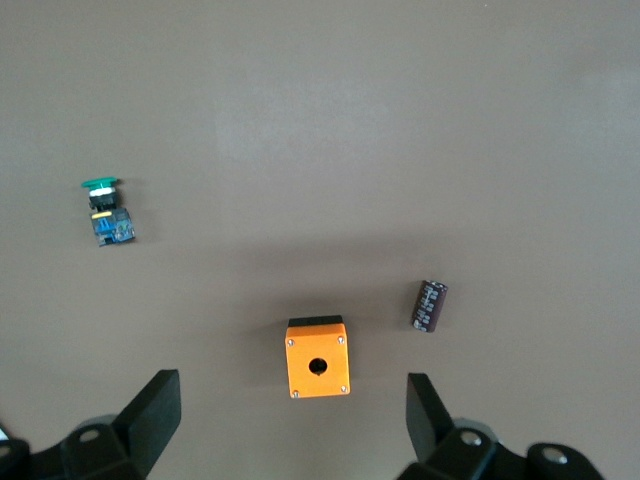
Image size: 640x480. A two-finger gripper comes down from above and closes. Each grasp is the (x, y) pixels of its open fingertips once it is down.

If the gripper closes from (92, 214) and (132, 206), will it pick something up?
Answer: Yes

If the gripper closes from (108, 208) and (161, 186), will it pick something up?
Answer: No

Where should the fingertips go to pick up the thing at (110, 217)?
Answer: [[85, 219], [135, 192]]

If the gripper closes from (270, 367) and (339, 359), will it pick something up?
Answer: No

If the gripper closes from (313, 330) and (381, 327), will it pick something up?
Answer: No

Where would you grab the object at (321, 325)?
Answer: [[282, 357], [353, 351]]

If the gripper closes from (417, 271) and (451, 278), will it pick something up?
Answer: No

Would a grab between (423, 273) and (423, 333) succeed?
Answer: Yes

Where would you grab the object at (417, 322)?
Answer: [[409, 299], [444, 308]]

